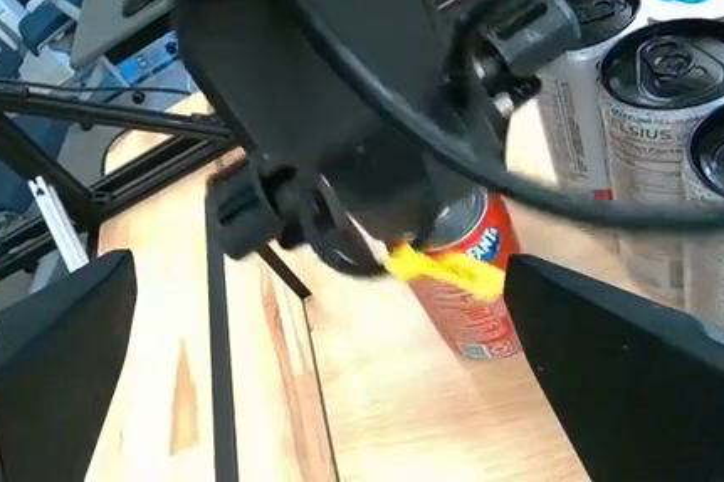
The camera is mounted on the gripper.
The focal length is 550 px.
If the red can @ column 471, row 229 stays put and the canned beverage @ column 681, row 68 is nudged sideways toward it, is the canned beverage @ column 681, row 68 nudged right or left?

left

Measuring how far the canned beverage @ column 681, row 68 is from the red can @ column 471, row 229, with the tape's end hooked on the red can @ column 471, row 229, which way does the tape run across the photo: left or right?

right

A caption banner slides in from one edge of the photo. From which edge, bottom or top, must it come to cover the red can @ column 471, row 229 before the canned beverage @ column 681, row 68?

bottom

